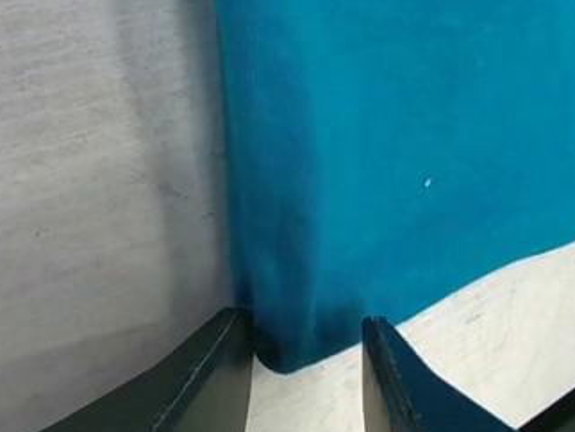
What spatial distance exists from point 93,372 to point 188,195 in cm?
3.8

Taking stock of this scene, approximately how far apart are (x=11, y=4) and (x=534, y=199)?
14.5 cm

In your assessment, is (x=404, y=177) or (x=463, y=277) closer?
(x=404, y=177)

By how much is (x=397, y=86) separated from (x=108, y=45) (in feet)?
0.207

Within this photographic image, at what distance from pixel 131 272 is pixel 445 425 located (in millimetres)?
71

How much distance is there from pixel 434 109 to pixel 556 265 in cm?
9.2

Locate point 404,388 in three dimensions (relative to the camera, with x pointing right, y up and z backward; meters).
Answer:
(0.017, -0.024, -0.098)

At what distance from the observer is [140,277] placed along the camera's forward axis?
13.5cm

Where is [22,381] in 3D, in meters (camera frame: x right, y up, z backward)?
(-0.047, -0.030, -0.126)

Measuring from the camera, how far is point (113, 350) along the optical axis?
136 mm

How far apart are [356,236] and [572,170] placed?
8.6cm

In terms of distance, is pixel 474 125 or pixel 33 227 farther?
pixel 474 125

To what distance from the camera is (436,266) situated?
0.582 ft

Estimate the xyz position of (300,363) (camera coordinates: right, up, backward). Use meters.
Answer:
(0.003, -0.033, -0.154)

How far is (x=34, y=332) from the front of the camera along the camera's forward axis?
125 millimetres

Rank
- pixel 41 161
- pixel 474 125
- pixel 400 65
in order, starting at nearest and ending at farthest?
pixel 41 161, pixel 400 65, pixel 474 125

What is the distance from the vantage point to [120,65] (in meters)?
0.120

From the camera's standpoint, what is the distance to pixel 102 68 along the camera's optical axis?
11.9 cm

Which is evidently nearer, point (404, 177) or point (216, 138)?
point (216, 138)

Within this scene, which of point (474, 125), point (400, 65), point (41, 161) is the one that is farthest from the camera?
point (474, 125)

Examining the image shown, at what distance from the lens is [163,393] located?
0.097 meters

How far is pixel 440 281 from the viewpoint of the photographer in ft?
0.592

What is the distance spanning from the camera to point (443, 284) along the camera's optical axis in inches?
7.17
